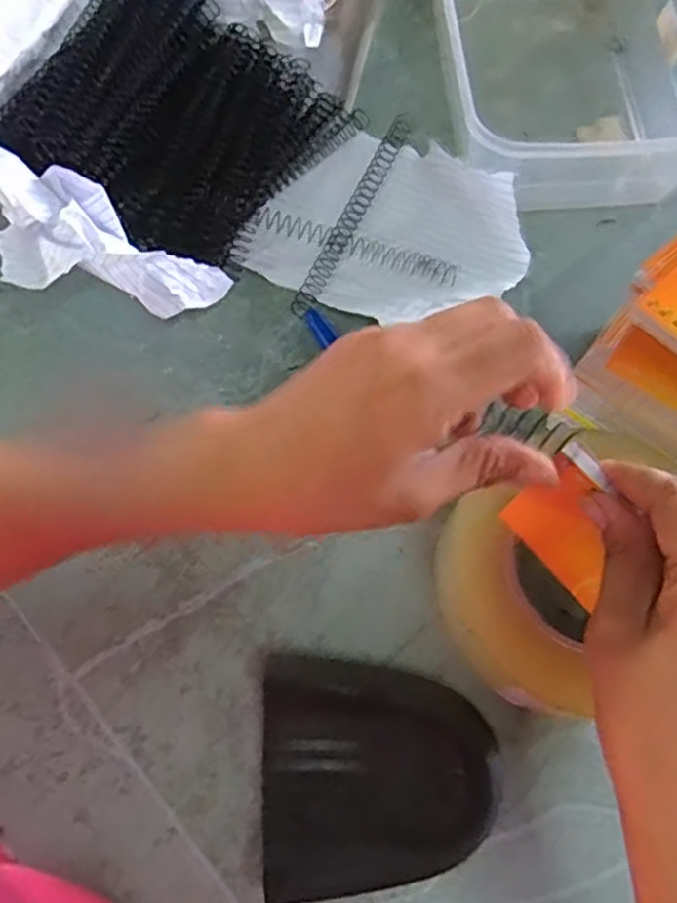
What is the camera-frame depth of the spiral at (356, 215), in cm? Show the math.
Edges: (407, 121), (295, 314)
Actual size across the line of sight ≈ 13.9 cm
Size in the image = √((407 − 295)² + (314 − 121)²) = 223 px
Focal length ≈ 700 px
Distance from the camera = focal length × actual size ÷ size in the image = 700 × 13.9 ÷ 223 = 43.6 cm
